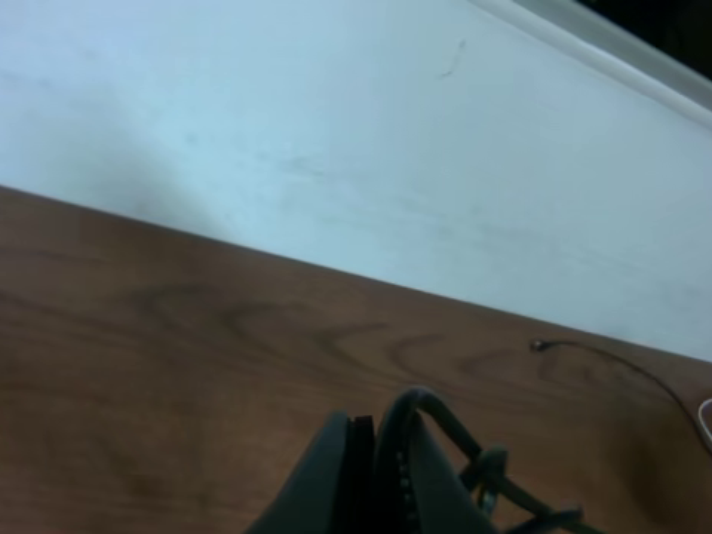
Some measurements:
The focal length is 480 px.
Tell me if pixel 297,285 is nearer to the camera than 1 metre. Yes.
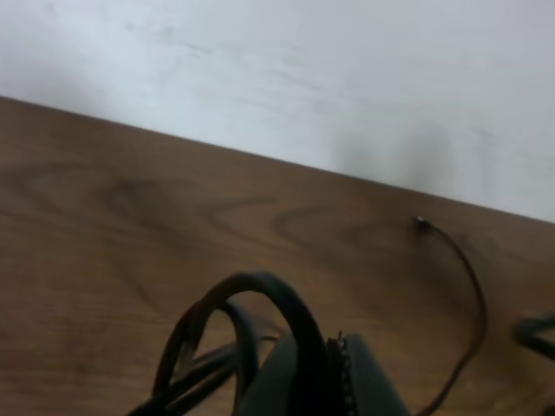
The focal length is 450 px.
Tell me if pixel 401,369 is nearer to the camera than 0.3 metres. No.
